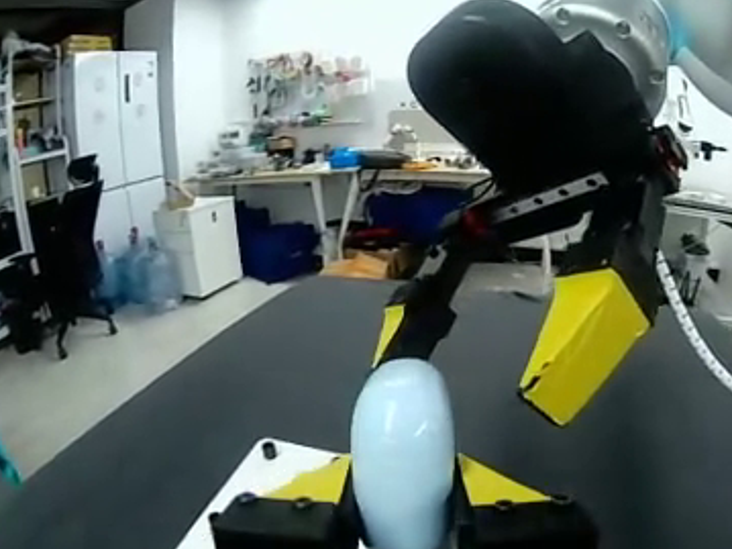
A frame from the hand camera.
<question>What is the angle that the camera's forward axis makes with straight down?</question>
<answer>~71°</answer>
